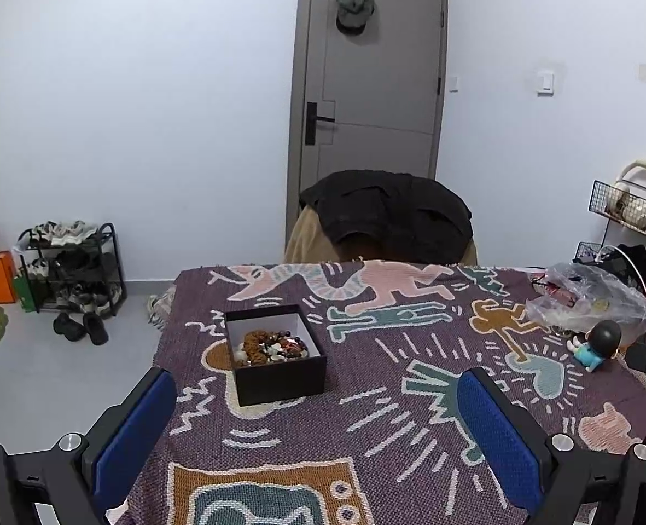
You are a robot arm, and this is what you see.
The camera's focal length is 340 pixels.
Along the camera's viewing axis, the point at <99, 65> is 1.3 m out.
From the lens, the point at <140, 114> is about 1.5 m away.
The camera sees the point at <222, 165> at a depth of 1.7 m.
The point at <144, 345> appears at a camera distance of 1.5 m.
The point at <323, 326> appears at a camera distance of 0.5 m.
In this image, the depth of the point at <534, 210> is roughly 1.2 m.
The point at <534, 210> and the point at <99, 65> are 2.2 m apart.
